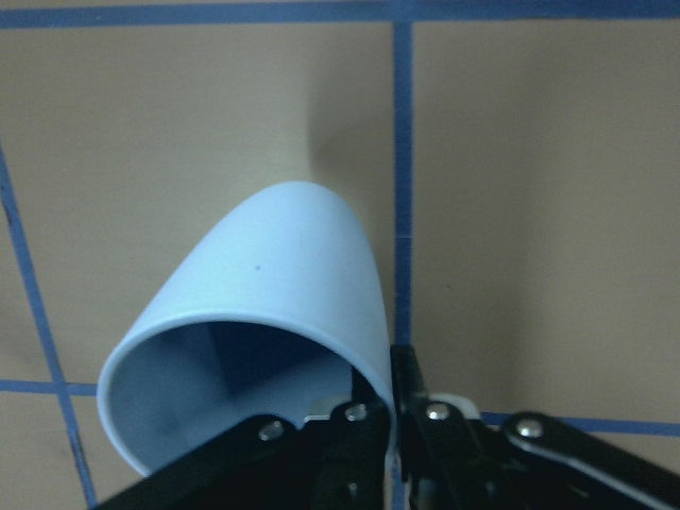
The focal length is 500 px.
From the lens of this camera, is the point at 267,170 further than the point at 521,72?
Yes

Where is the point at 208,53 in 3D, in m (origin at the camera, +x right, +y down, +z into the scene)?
(-0.073, -0.104, 0.257)

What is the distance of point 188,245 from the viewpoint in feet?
0.979

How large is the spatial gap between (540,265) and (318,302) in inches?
7.49

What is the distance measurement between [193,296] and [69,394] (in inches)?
11.59

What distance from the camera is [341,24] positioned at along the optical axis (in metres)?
0.246

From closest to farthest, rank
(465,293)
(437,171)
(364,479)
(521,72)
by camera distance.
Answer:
(364,479) < (521,72) < (437,171) < (465,293)

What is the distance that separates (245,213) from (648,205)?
0.696 feet

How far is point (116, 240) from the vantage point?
30.3 centimetres

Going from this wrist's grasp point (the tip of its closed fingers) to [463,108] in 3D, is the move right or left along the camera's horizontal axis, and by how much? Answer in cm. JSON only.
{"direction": "right", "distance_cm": 4.7}

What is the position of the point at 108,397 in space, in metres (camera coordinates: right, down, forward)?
(-0.062, 0.037, 0.128)

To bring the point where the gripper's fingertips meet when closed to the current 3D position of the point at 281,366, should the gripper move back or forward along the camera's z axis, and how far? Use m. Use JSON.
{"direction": "forward", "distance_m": 0.031}

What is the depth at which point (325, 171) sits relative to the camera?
0.273m

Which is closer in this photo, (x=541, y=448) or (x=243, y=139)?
(x=541, y=448)

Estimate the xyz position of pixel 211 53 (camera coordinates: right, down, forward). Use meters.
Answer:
(-0.071, -0.103, 0.257)

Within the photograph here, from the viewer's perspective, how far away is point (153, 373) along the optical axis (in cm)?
14.8

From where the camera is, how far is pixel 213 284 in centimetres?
12.5

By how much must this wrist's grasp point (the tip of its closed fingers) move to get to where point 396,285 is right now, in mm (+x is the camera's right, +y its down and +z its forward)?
(17, -20, 133)

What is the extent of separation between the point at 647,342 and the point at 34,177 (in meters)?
0.373

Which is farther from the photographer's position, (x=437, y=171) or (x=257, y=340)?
(x=437, y=171)

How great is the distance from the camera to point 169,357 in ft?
0.513

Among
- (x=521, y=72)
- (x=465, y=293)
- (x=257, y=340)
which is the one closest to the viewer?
(x=257, y=340)

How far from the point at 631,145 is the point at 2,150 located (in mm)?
348

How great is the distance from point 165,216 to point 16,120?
9.8 cm

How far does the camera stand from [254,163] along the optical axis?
27.5 centimetres

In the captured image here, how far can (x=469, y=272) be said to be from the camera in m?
0.285

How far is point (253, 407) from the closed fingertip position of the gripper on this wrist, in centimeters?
5.0
